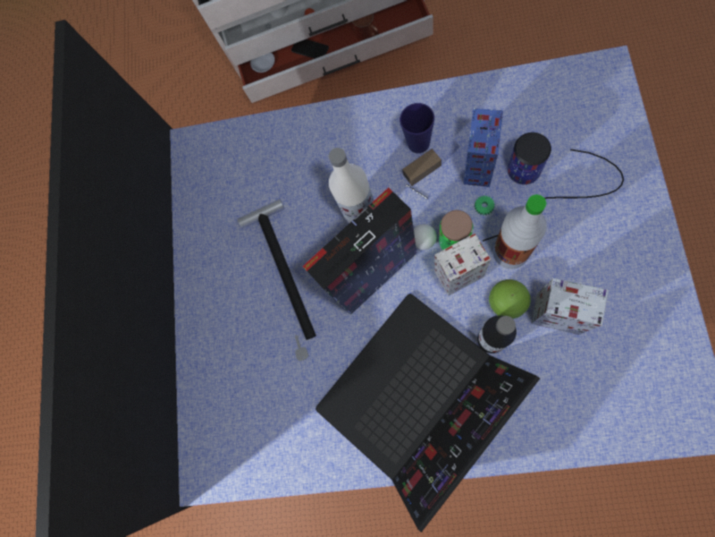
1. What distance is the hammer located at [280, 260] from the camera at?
~1175 mm.
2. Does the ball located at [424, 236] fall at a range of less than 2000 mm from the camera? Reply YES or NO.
YES.
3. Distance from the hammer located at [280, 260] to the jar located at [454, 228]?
~398 mm.
